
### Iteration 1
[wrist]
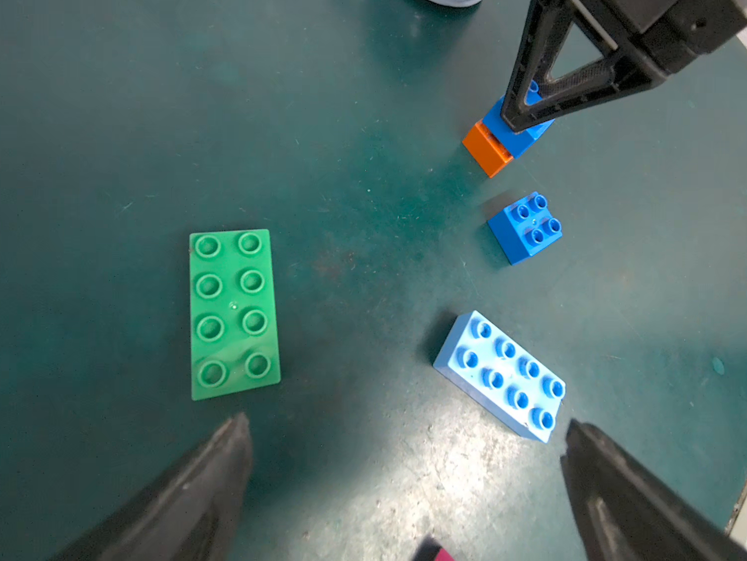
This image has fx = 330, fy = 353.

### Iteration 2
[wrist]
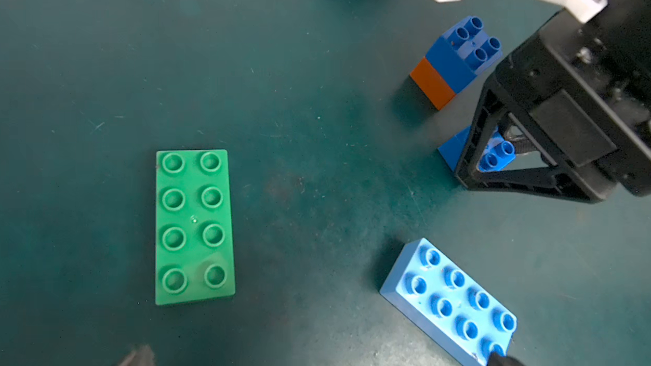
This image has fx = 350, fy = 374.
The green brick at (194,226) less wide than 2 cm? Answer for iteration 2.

No

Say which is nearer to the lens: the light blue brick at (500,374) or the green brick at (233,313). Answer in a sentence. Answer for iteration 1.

Between the light blue brick at (500,374) and the green brick at (233,313), the one closer to the camera is the green brick.

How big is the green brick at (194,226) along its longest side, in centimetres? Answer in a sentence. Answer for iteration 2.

Measured end to end, the green brick at (194,226) is approximately 6.3 cm.

